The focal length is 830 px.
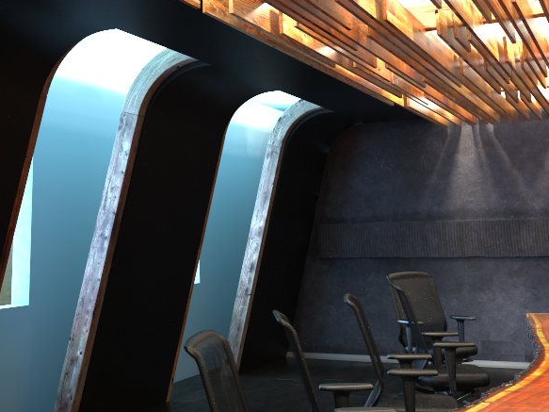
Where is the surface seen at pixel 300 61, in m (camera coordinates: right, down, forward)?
(0.23, -1.20, 6.92)

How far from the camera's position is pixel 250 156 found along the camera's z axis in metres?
12.2

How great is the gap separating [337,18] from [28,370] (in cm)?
440

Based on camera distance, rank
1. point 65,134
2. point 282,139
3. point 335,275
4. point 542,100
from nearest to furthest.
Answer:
point 65,134 → point 542,100 → point 282,139 → point 335,275

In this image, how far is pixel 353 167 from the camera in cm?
1149

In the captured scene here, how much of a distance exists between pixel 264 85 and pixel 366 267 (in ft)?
13.6

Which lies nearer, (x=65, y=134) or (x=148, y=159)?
(x=148, y=159)

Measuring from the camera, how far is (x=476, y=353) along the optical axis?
825 cm

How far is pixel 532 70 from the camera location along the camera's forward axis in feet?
23.0

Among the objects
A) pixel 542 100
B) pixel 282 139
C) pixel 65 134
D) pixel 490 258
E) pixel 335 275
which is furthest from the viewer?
pixel 335 275

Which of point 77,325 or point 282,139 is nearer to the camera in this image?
point 77,325

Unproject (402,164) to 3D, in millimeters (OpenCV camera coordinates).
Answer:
(1696, -561, 11242)

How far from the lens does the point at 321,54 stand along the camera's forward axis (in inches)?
239

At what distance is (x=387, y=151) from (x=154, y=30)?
616 centimetres

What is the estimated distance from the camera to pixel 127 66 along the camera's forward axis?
9.12 meters

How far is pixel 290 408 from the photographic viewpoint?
8448mm

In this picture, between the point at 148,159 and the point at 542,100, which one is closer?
the point at 148,159

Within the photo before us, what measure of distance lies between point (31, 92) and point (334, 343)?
688cm

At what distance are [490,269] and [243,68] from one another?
5.09 metres

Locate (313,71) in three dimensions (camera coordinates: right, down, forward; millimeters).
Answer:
(353, -1191, 7361)

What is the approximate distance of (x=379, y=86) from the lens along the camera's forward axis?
7565 millimetres

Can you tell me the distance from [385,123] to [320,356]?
126 inches

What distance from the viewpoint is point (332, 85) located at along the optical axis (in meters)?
8.13
